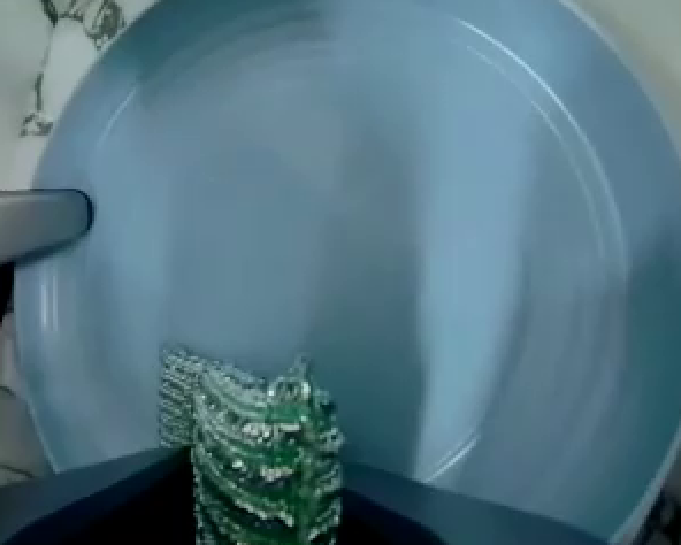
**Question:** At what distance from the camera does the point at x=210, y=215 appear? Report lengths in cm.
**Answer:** 13.1

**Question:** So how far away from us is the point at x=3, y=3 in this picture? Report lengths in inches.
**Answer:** 5.3

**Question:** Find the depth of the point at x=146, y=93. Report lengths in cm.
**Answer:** 13.2

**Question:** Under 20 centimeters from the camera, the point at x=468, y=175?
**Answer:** yes

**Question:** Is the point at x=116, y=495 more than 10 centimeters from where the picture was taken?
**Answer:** no

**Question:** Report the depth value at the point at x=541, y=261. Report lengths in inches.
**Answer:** 4.1

